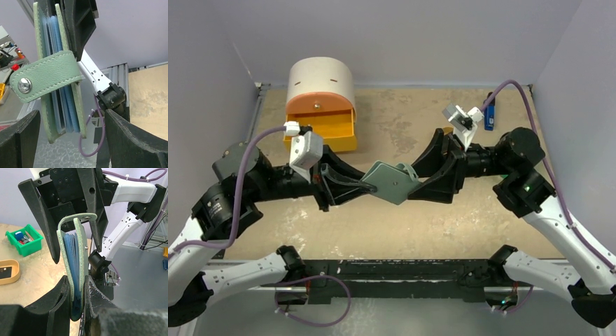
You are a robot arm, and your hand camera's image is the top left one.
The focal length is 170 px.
the wallet at <77, 103> fingertip range	3 cm.
